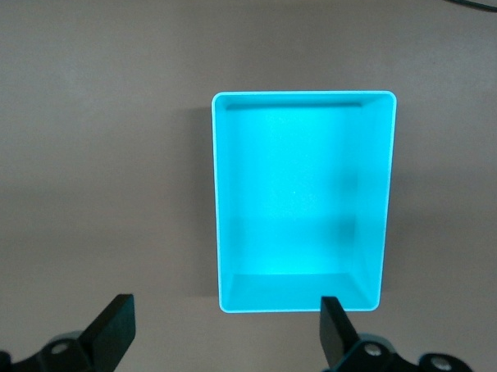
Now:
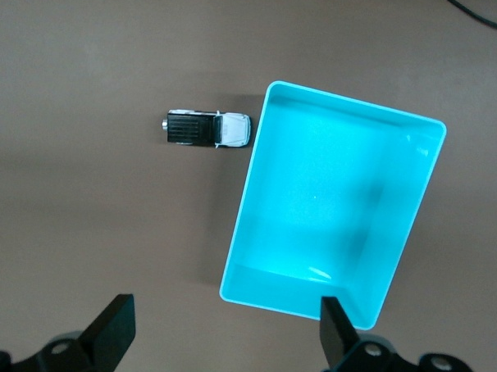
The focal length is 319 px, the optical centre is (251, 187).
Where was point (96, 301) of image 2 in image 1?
hidden
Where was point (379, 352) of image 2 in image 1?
on the gripper
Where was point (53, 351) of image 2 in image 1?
on the gripper
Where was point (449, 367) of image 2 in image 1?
on the gripper
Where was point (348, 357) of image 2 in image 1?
on the gripper
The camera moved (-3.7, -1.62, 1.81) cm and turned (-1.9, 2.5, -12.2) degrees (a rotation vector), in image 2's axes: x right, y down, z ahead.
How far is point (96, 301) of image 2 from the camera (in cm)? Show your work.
Match in image 1: hidden, so can't triangulate
Estimated depth ≈ 53.2 cm
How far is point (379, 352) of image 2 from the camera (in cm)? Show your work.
Match in image 1: it moves with the camera, so can't triangulate
Estimated depth ≈ 10.2 cm
